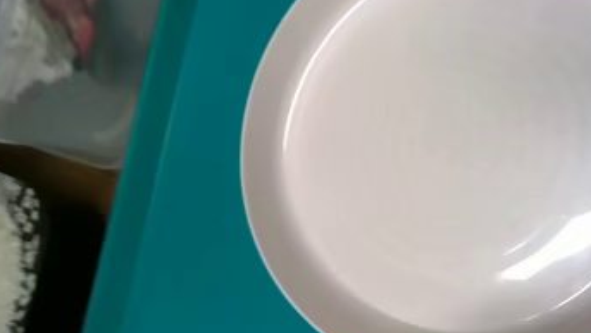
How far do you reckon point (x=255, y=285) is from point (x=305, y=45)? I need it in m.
Approximately 0.120 meters
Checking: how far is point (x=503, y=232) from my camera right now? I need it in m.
Approximately 0.211 meters
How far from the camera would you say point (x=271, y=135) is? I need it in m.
Approximately 0.269 meters
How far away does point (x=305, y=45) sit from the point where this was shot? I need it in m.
Approximately 0.270 meters
